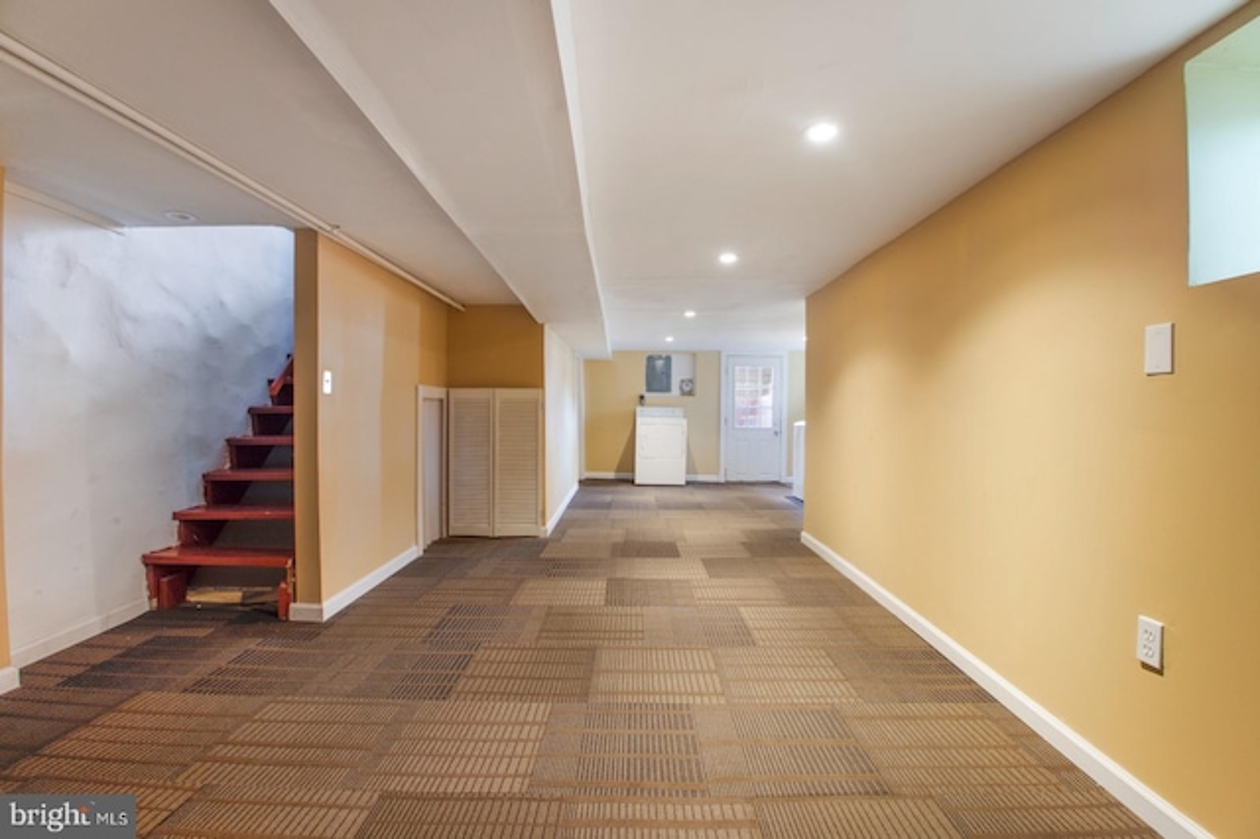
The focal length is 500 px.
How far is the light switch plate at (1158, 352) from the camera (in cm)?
145.9
